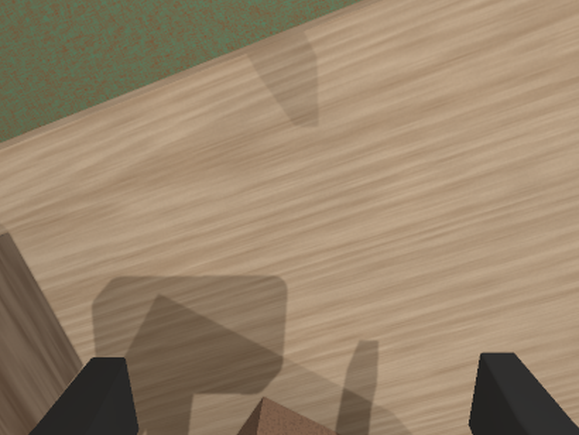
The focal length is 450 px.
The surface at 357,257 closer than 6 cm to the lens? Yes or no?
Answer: No
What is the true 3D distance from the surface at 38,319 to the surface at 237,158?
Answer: About 8.5 cm
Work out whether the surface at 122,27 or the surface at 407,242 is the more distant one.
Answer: The surface at 122,27
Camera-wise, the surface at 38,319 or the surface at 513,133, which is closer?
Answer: The surface at 513,133
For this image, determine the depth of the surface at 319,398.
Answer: About 16.4 cm
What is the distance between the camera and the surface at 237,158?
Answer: About 13.5 cm
